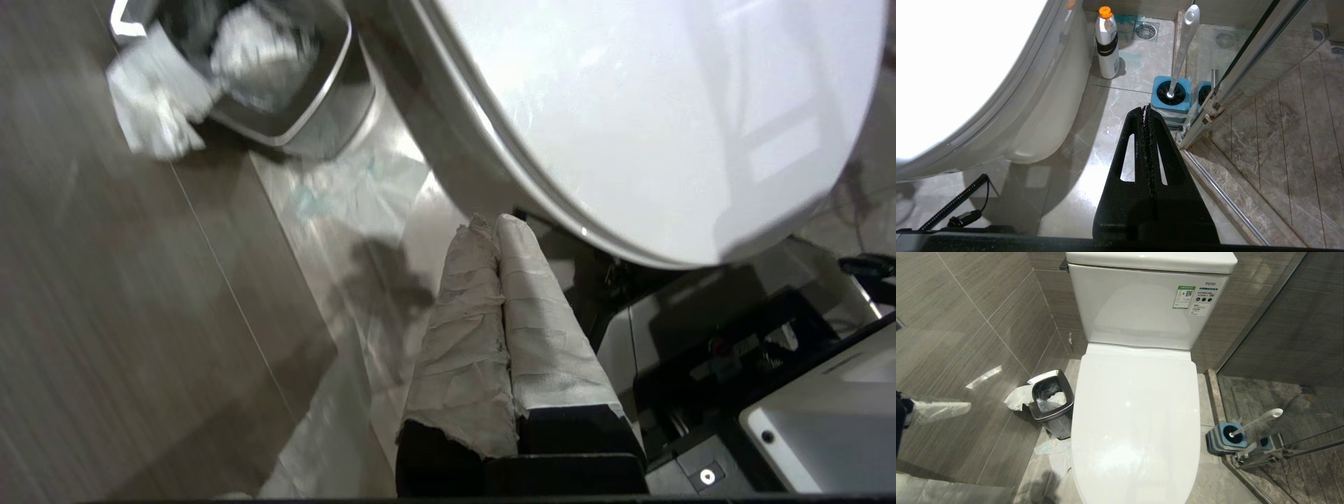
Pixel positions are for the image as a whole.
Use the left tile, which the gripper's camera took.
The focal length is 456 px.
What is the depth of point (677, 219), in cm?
39.2
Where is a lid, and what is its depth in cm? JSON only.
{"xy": [665, 120], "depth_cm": 38.9}
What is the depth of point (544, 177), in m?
0.391
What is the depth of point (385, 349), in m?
0.878
